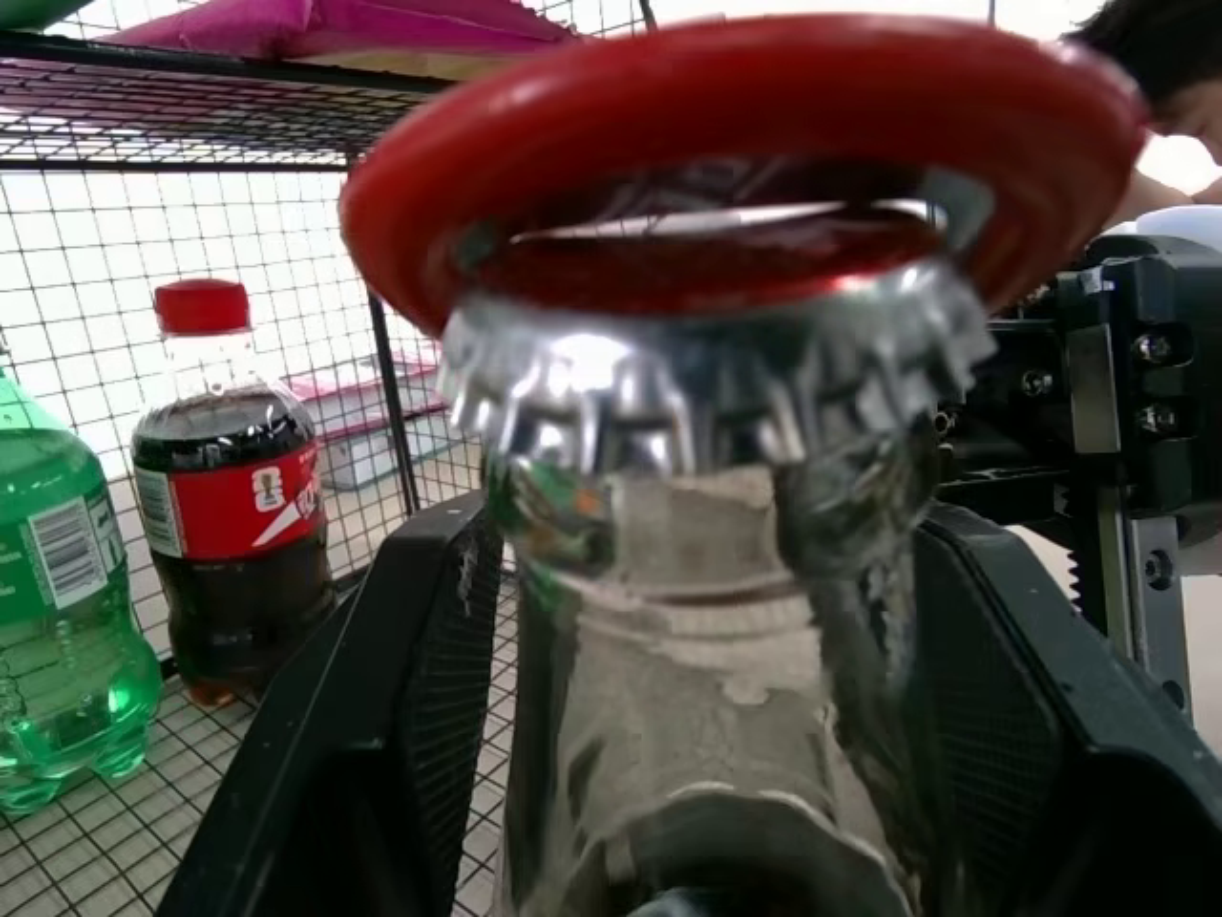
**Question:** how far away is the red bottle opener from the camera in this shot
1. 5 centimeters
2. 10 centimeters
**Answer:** 1

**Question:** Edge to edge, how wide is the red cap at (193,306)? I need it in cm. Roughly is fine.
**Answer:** 2 centimeters.

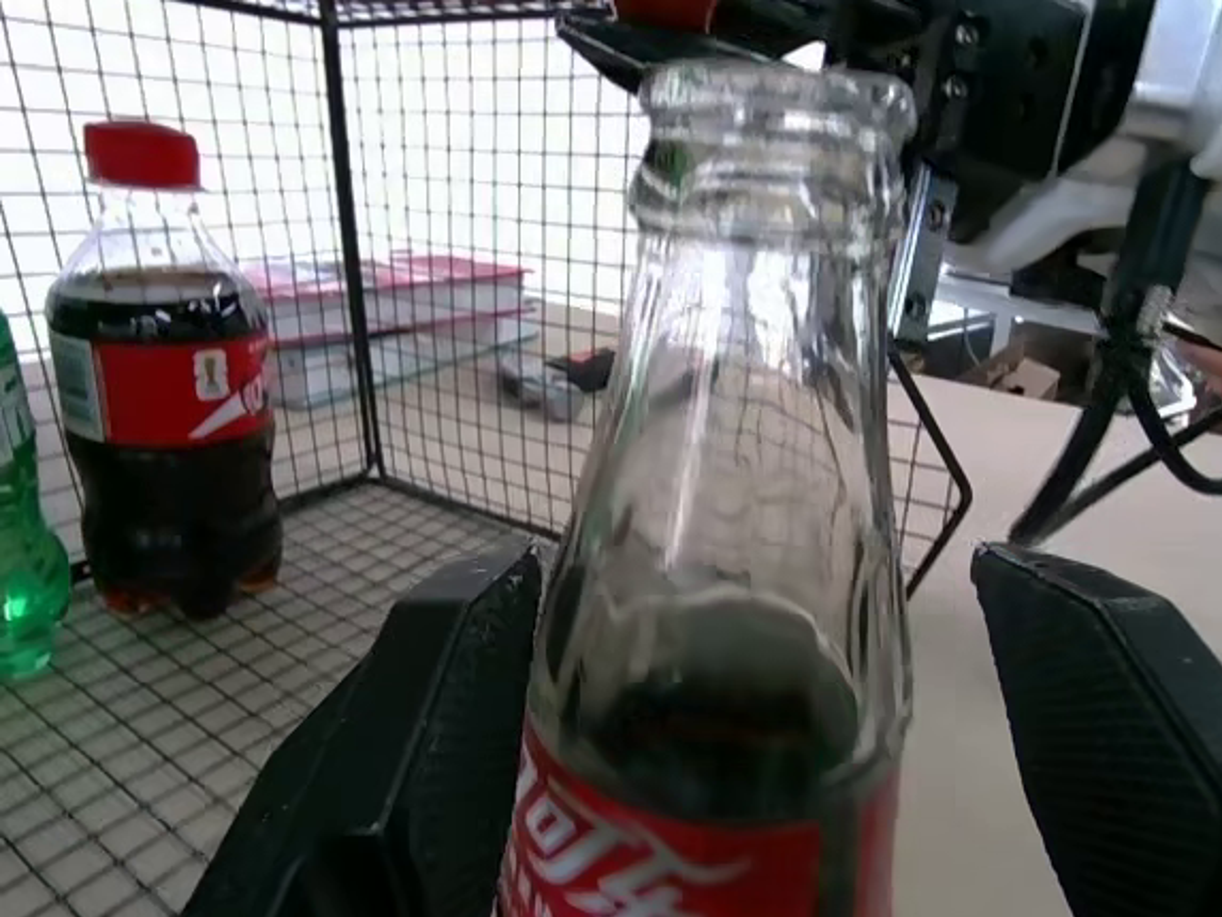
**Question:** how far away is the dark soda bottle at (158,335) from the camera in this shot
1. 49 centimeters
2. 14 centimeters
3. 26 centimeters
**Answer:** 3

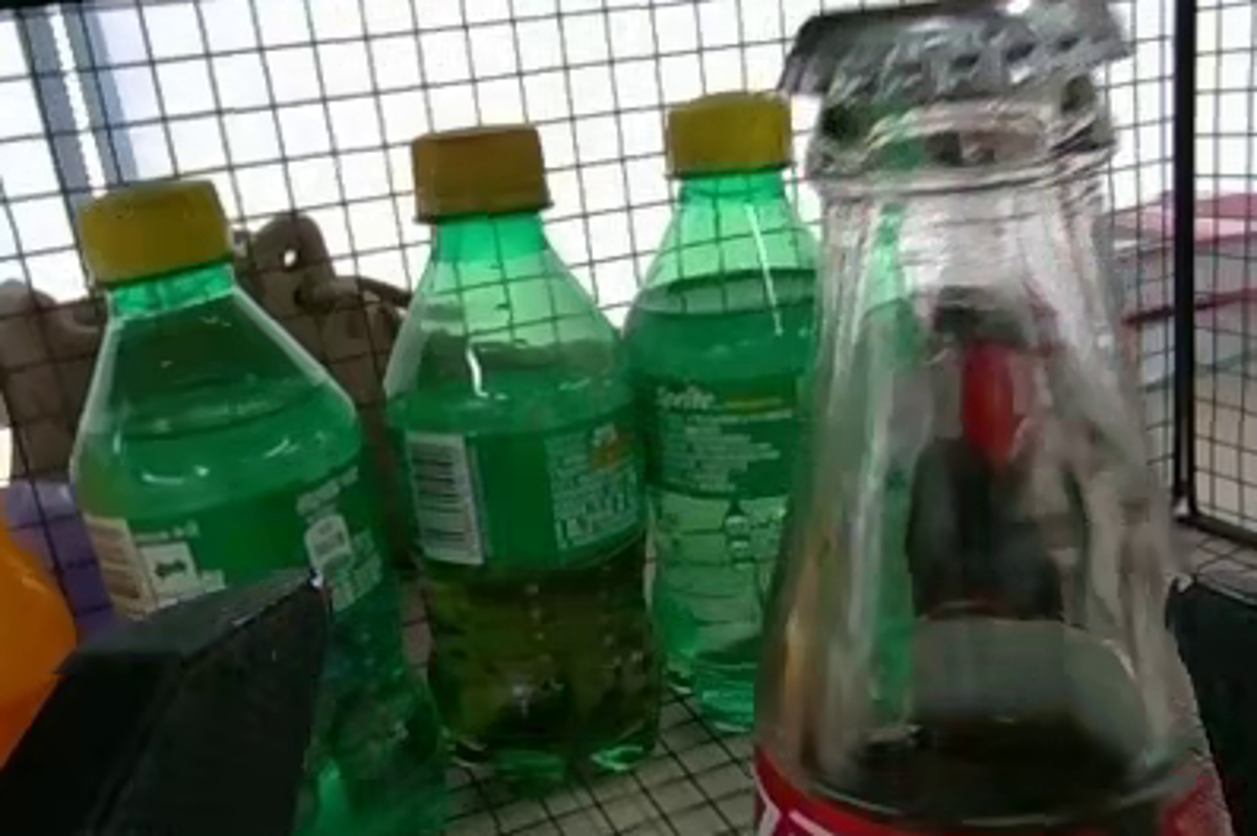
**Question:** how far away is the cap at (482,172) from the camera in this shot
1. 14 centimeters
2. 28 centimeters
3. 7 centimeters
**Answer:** 2

